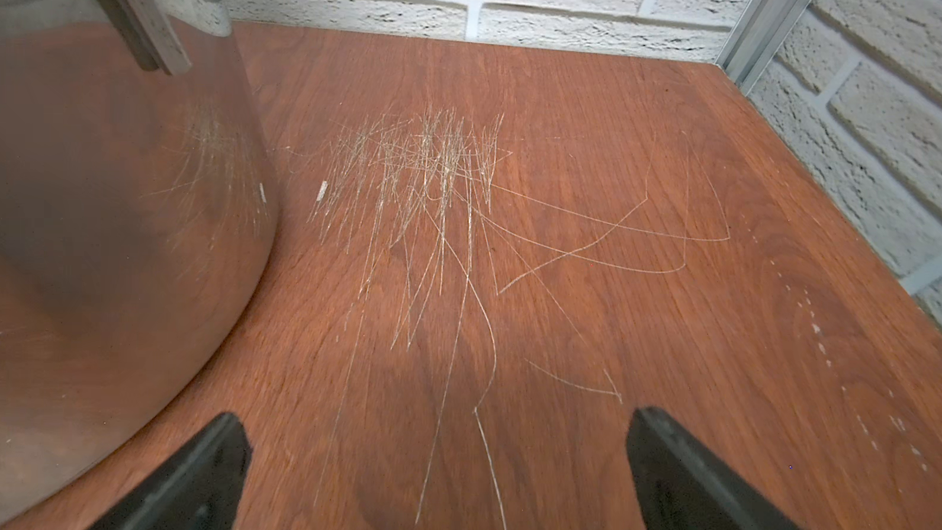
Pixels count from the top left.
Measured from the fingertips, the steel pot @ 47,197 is 0.111 m away.
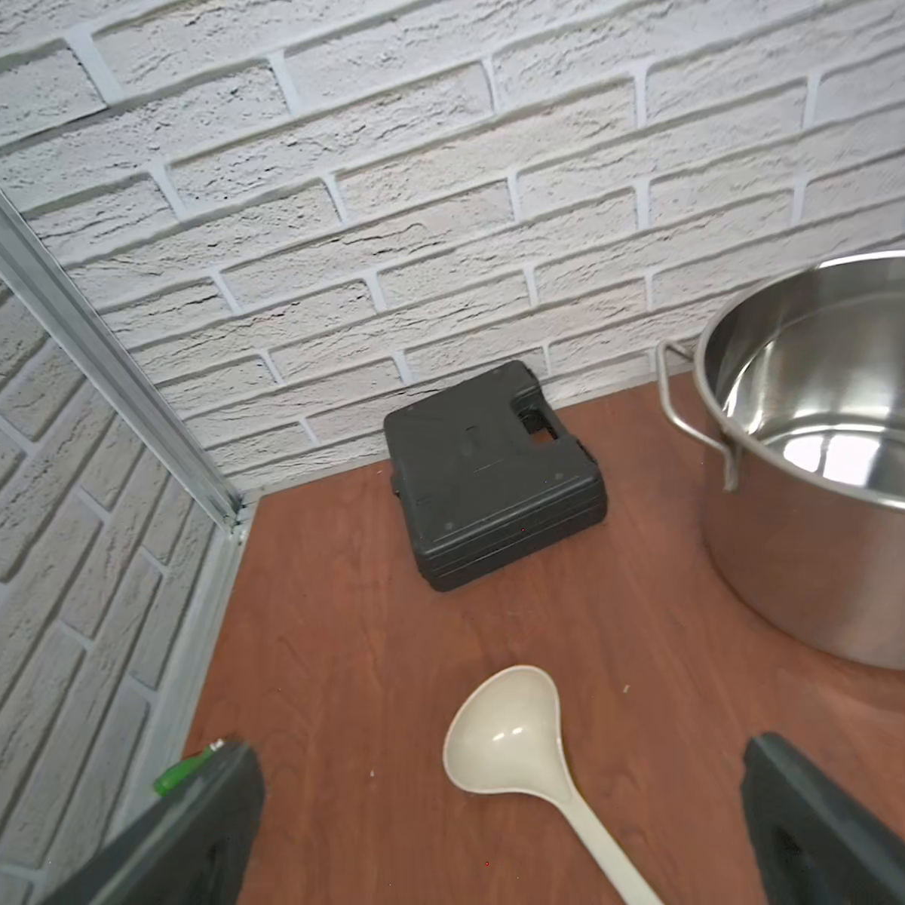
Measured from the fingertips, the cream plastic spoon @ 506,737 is 0.310 m away.
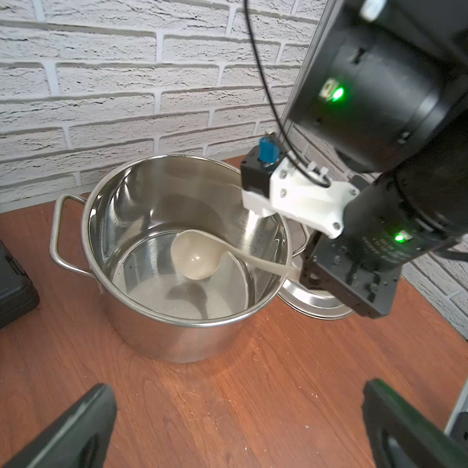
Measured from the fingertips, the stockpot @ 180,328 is 0.196 m away.
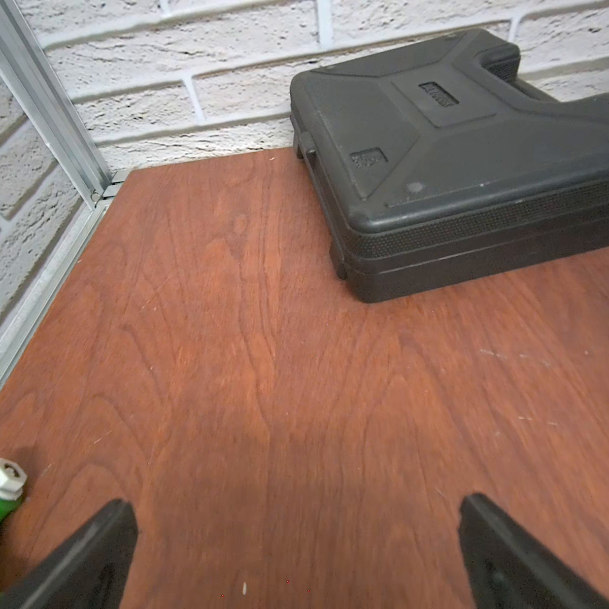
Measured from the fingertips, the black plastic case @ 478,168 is 0.181 m away.
